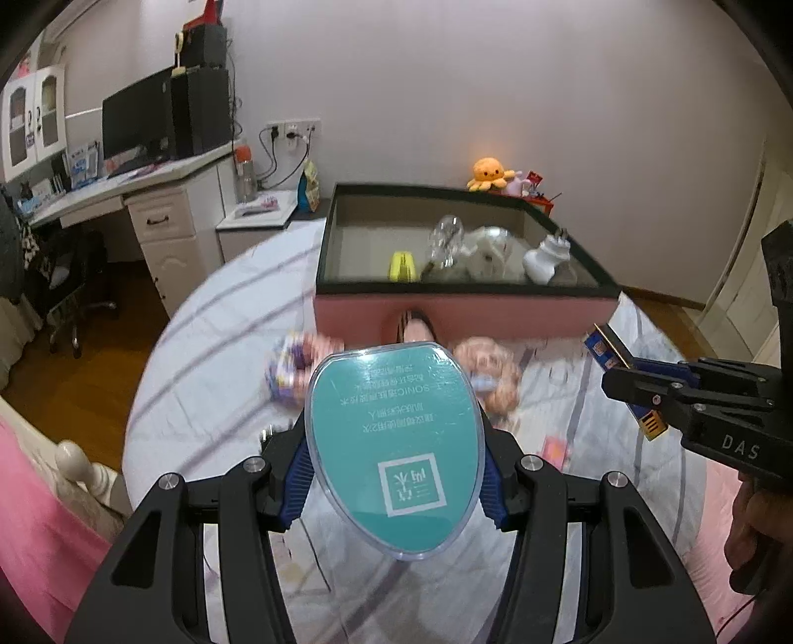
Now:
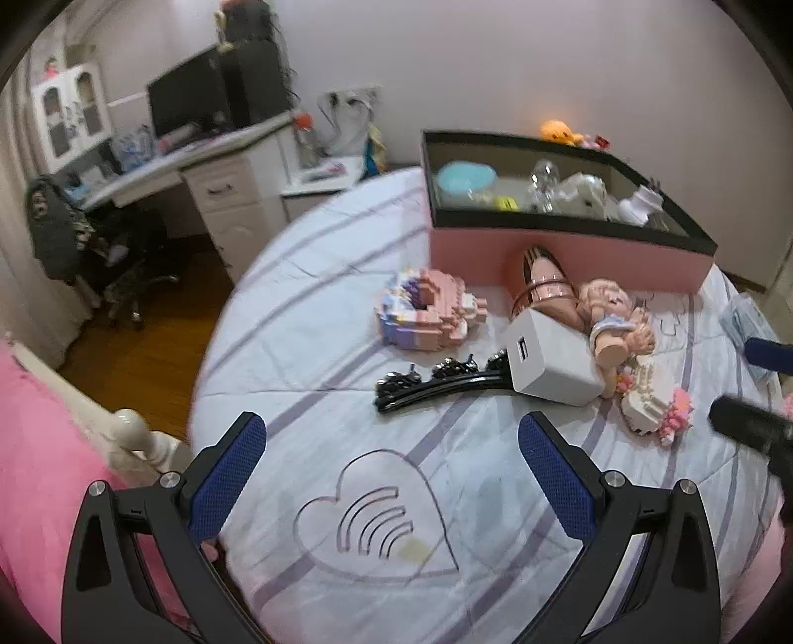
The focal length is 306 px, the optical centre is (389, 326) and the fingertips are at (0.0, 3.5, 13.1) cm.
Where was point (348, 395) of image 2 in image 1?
[240, 443]
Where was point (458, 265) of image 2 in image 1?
[341, 328]
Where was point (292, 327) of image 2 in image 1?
[200, 382]
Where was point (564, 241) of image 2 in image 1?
[444, 303]
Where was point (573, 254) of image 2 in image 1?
[454, 313]
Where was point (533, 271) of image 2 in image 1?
[405, 334]
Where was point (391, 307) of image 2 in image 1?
[275, 370]
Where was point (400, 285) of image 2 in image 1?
[285, 348]
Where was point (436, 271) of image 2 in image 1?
[319, 334]
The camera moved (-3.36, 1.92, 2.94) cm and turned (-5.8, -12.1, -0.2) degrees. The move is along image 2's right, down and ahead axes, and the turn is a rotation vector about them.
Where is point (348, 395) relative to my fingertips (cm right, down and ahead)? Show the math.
In image 1: (240, 443)
Lens distortion: too large to triangulate
Depth ~ 15.5 cm
Right of the camera = (x - centre x) * depth / focal length = (348 - 389) * 15.5 / 306 = -2.1 cm
Down from the camera = (y - centre y) * depth / focal length = (395 - 326) * 15.5 / 306 = 3.5 cm
Offset = (right, down, depth) - fingertips = (-2.1, 3.5, 15.5) - (0.0, 3.5, 13.1) = (-2.1, 0.0, 2.4) cm
Is that point where the fingertips would close? no
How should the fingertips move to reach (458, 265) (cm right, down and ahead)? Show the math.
In image 1: (341, 328)
Lens distortion: small
Without the rotation = (341, 328) rotated by (5.8, 12.1, 0.2) degrees = (406, 297)
Parallax in x = 406 - 458 = -52 px
Pixels from centre = 406 - 389 = 17 px
Depth = (focal length * move right - pixels from centre * move ahead) / parallax = (306 * (-3.36) - 17 * 2.94) / (-52) = (-1028.16 - 49.98) / (-52) = -1078.14 / (-52) = 20.7 cm
Right of the camera ~ 4.9 cm
Down from the camera ~ -4.2 cm
Offset = (right, down, depth) - fingertips = (4.9, -4.2, 20.7) - (0.0, 3.5, 13.1) = (4.9, -7.7, 7.6) cm
Is that point where the fingertips would close? no
